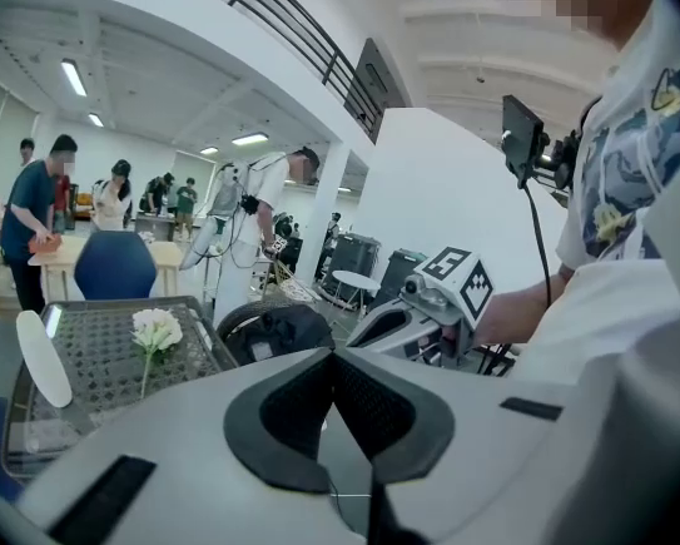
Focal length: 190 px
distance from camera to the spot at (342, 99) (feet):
8
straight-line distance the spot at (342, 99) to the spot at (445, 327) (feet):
12
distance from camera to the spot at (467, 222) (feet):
9
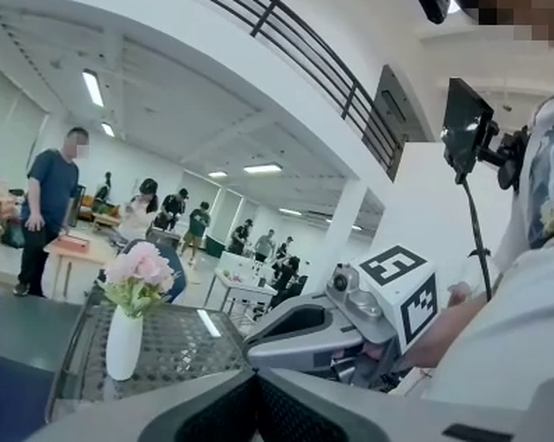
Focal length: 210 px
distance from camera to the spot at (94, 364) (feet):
1
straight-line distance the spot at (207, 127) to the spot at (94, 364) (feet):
14
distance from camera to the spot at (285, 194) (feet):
17
